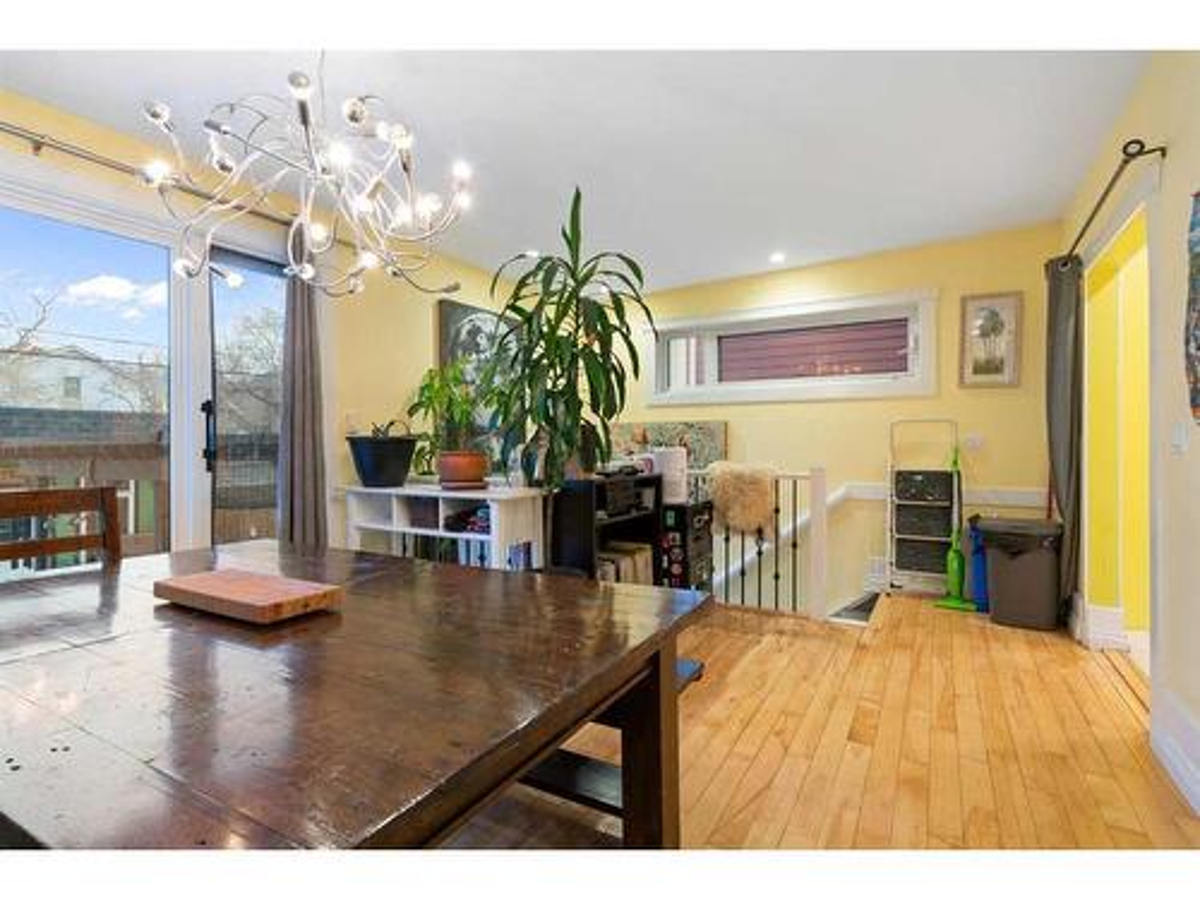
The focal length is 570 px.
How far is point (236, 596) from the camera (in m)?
1.156
